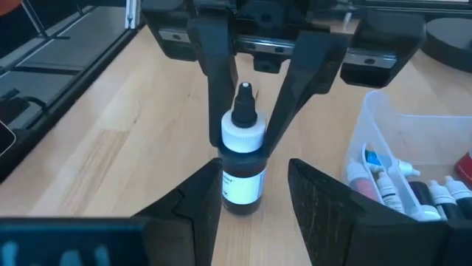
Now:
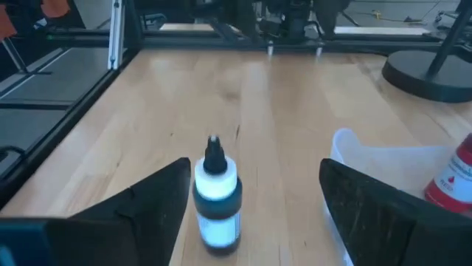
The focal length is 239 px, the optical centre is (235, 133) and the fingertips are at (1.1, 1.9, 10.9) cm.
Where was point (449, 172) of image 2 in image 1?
out of view
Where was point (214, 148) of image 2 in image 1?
[245, 95]
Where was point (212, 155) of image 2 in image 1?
[242, 103]
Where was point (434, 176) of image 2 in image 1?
[469, 151]
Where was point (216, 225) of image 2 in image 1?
[239, 182]
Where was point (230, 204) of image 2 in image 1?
[254, 162]
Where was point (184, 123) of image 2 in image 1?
[201, 86]
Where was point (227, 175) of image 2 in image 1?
[256, 129]
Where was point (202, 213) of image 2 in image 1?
[227, 168]
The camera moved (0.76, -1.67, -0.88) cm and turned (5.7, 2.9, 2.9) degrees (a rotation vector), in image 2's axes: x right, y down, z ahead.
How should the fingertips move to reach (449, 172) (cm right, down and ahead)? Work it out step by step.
Match in image 1: out of view, so can't triangulate
Depth by eye ≈ 21.4 cm
Right of the camera ≈ 19.4 cm
Down from the camera ≈ 3.5 cm
Offset = (right, down, depth) - fingertips = (19.4, 3.5, 21.4) - (1.1, 1.9, 10.9) = (18.3, 1.6, 10.5) cm
Would closing now pinch that exact spot? no
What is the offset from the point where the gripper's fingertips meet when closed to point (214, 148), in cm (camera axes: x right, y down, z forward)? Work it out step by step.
Match in image 1: (245, 95)
Lens distortion: small
Without the rotation = (245, 95) rotated by (-5.7, -2.9, -2.9) degrees = (232, 119)
Shift in y = 119 - 148 = -29 px
Pixels from centre = 119 - 133 = -14 px
Depth = (focal length * move down - pixels from centre * move ahead) / shift = (239 * (-1.67) - (-14) * (-0.88)) / (-29) = (-399.13 - 12.32) / (-29) = -411.45 / (-29) = 14.2 cm
Right of the camera = (x - centre x) * depth / focal length = (214 - 235) * 14.2 / 239 = -1.2 cm
Down from the camera = (y - centre y) * depth / focal length = (148 - 133) * 14.2 / 239 = 0.9 cm
Offset = (right, down, depth) - fingertips = (-1.2, 0.9, 14.2) - (1.1, 1.9, 10.9) = (-2.3, -1.0, 3.3) cm
Would closing now pinch that exact spot? no
